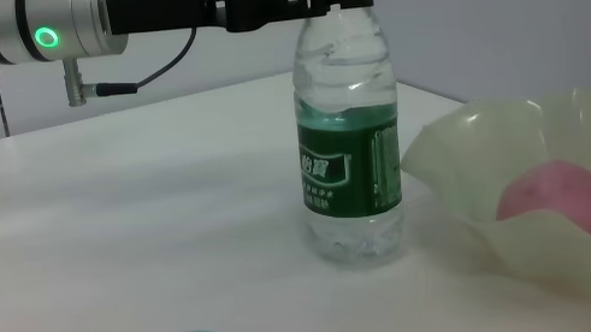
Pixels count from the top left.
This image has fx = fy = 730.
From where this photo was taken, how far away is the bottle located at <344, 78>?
About 39.3 centimetres.
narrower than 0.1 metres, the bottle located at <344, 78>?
yes
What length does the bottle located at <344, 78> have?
Maybe 14.7 centimetres.
